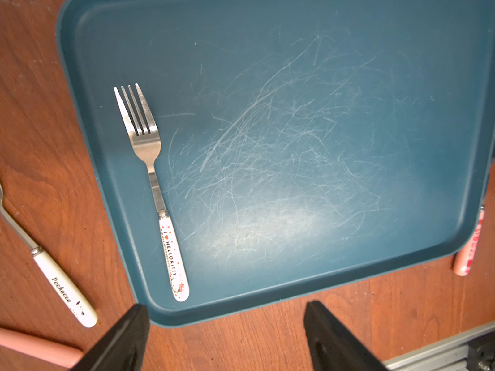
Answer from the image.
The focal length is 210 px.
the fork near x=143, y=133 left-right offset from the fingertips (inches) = 3 to the left
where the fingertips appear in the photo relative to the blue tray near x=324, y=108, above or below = below
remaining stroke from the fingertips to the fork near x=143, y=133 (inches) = 4
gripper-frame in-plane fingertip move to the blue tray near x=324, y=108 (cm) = 8 to the right, 6 up
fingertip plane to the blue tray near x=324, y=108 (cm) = 13
